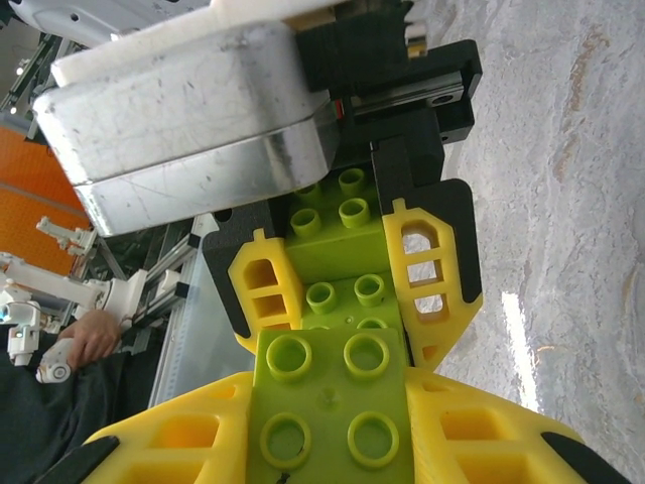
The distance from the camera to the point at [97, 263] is 133 inches.
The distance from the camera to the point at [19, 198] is 118 inches.
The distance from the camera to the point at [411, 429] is 3 inches.
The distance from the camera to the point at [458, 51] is 4 inches.
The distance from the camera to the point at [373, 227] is 5 inches.
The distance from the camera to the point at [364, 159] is 5 inches.
